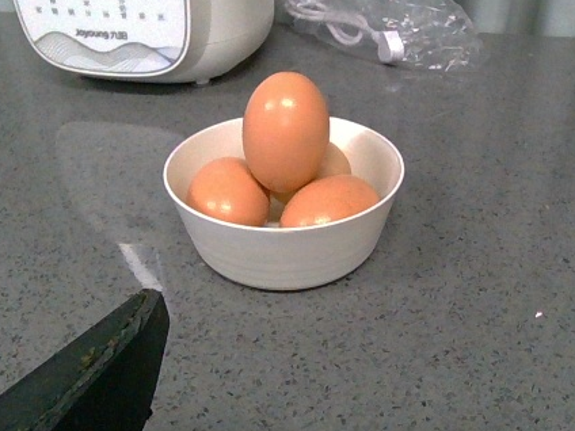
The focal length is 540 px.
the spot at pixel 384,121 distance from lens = 16.8 in
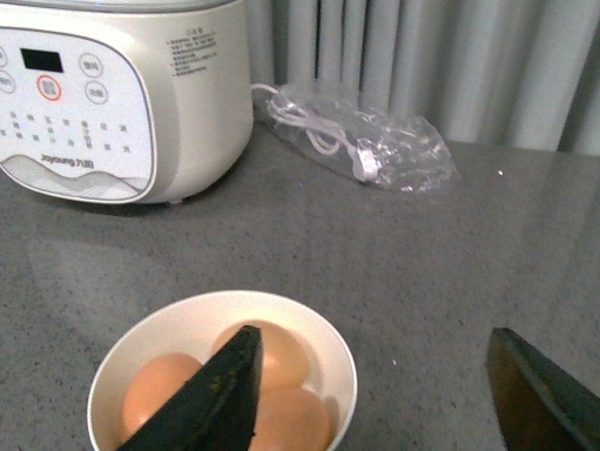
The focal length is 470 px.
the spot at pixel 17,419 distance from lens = 9.7 in
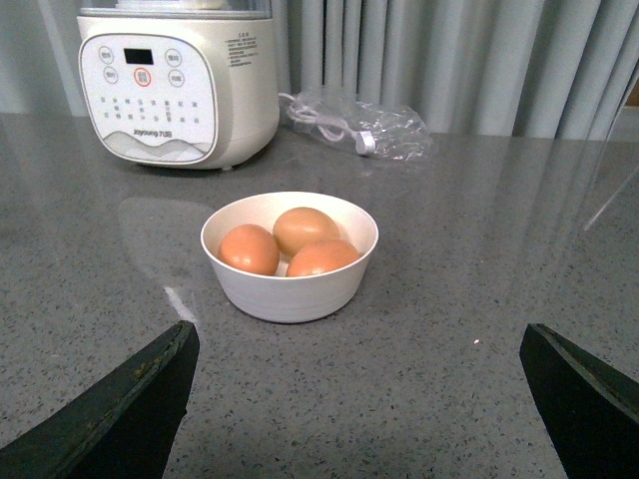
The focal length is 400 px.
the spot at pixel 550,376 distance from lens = 3.5 in
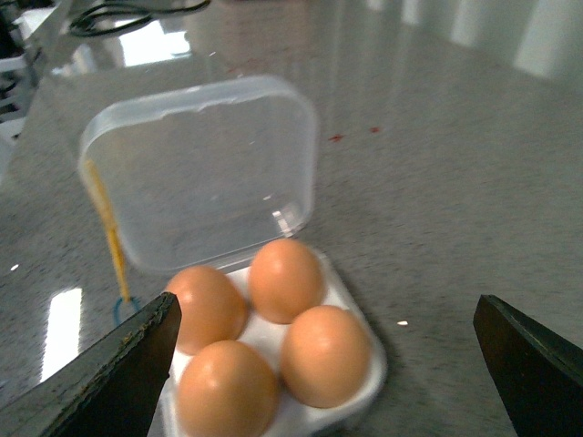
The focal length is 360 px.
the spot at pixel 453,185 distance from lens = 12.7 in
